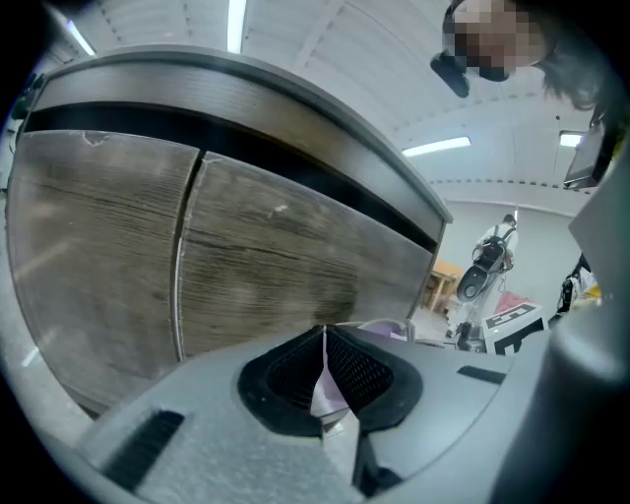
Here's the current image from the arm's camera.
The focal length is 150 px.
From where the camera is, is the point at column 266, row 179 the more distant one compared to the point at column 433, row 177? no
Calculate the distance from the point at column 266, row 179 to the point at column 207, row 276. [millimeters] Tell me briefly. 94 mm or so.
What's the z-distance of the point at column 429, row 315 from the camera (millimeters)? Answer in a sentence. The point at column 429, row 315 sits about 2037 mm away.
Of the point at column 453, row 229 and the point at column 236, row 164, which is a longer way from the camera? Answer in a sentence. The point at column 453, row 229, it's more distant.
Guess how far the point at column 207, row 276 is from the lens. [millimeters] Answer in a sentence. It's roughly 106 mm from the lens.
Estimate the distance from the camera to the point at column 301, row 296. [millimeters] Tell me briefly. 150 mm.
